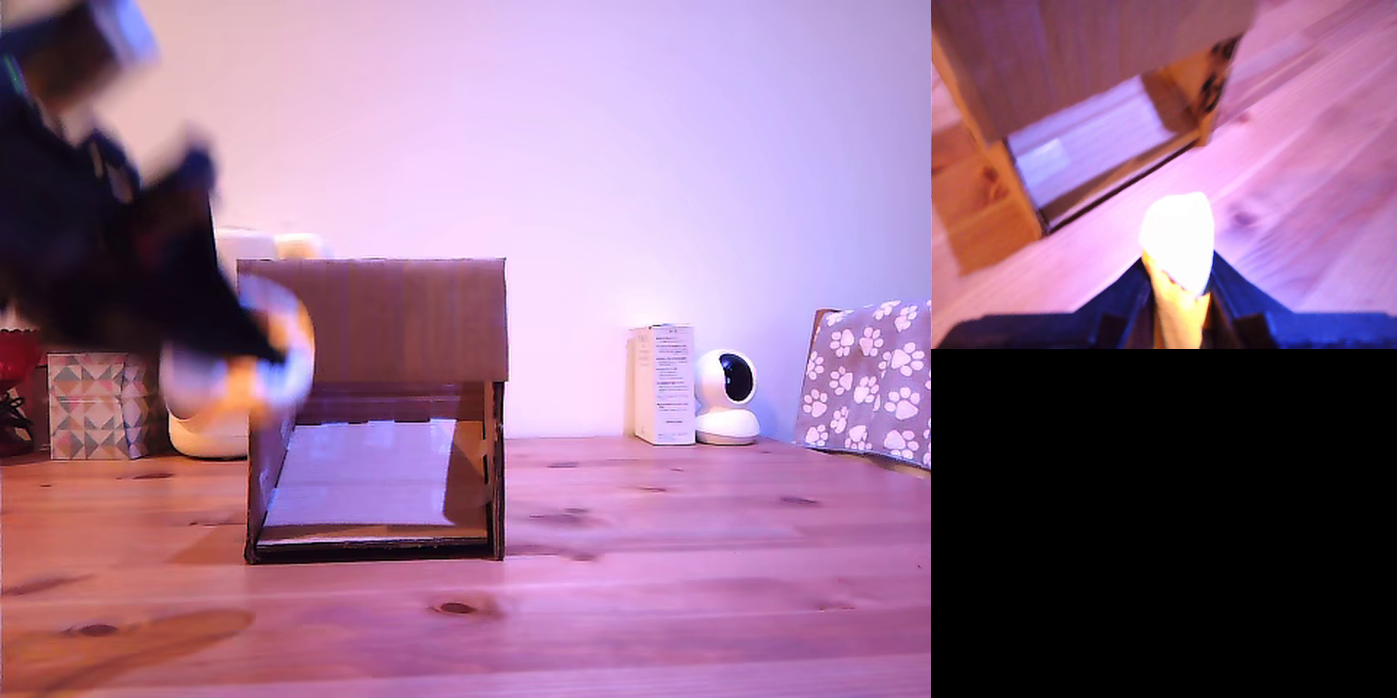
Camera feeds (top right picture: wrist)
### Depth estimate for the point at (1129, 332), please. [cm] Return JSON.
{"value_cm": 7.1}

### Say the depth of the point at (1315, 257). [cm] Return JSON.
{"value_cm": 26.1}

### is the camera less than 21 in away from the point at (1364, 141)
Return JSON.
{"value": true}

